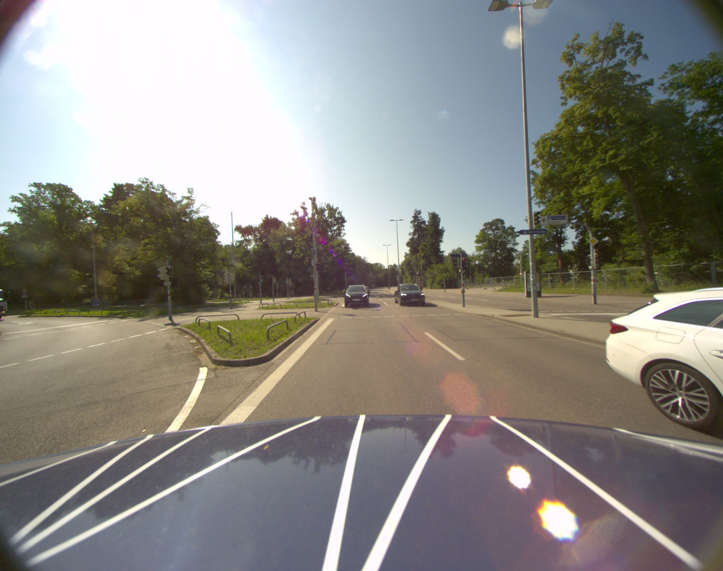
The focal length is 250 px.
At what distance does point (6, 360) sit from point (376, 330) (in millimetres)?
11076

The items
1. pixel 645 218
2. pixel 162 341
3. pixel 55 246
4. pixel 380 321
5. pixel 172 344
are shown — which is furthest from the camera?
pixel 55 246

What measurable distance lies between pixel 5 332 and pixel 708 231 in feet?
143

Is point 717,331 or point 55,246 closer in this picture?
point 717,331

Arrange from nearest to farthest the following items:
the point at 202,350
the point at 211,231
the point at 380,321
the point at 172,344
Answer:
the point at 202,350, the point at 172,344, the point at 380,321, the point at 211,231

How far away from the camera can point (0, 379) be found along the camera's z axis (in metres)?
5.60

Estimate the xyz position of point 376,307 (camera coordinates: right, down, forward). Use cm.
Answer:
(98, 143, 1905)

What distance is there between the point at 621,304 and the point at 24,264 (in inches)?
2769

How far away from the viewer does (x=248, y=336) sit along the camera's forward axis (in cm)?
831

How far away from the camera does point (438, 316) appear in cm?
1325

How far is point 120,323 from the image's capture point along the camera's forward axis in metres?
15.2

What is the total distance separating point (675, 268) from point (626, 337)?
26473mm

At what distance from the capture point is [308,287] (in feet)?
206

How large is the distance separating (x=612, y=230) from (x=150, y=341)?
3701 centimetres

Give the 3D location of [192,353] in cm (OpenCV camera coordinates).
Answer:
(-464, 178, 693)

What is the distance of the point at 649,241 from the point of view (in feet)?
70.6

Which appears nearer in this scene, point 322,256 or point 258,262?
point 322,256

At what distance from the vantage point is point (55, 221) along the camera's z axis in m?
46.6

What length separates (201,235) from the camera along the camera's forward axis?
32.3 metres

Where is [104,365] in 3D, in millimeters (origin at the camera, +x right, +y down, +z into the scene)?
(-6275, 1882, 6164)

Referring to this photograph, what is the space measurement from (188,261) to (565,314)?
3619 centimetres

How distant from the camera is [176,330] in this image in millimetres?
10946

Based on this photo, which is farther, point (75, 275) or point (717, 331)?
point (75, 275)
